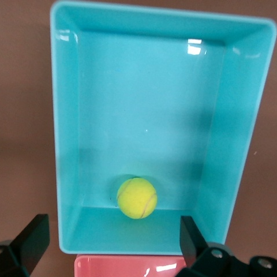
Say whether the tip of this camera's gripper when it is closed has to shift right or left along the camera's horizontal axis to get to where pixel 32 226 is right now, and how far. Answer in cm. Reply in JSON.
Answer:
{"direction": "left", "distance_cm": 4.6}

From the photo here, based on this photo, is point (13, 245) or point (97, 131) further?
point (97, 131)

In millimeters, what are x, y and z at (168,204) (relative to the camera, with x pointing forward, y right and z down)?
(401, 53, 117)

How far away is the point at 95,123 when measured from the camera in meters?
0.34

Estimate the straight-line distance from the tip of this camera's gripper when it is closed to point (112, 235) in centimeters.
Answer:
19.9

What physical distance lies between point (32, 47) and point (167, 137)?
0.24 meters

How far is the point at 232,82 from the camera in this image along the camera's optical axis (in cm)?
30.8

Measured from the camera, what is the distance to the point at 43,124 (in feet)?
1.12

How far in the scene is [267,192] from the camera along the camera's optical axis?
411 millimetres

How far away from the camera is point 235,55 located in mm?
303

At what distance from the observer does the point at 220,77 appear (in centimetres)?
33.7

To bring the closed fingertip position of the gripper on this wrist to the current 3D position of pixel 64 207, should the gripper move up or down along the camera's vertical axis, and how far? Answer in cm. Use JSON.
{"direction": "down", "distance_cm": 3.8}

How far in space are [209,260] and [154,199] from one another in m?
0.26

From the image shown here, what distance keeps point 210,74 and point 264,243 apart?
35.5 centimetres

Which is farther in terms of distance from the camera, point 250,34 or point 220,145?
point 220,145

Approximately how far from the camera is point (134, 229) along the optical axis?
355 mm

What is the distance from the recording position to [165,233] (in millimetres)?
352

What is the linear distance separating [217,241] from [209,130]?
166mm

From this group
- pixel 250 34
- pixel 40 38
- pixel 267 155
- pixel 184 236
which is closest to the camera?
pixel 184 236

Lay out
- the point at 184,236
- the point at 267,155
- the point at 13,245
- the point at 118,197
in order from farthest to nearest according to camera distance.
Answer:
1. the point at 267,155
2. the point at 118,197
3. the point at 184,236
4. the point at 13,245

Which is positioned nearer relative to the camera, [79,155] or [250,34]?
[250,34]

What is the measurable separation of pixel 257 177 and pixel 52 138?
1.172 ft

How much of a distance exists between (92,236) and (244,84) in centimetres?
30.1

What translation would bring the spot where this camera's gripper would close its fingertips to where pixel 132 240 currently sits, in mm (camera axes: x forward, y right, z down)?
(171, 7, 93)

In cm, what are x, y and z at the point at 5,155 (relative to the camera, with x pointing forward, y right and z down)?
(35.1, -21.5, 2.8)

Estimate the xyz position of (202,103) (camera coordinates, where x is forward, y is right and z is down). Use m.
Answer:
(0.348, 0.099, -0.055)

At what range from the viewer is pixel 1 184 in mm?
366
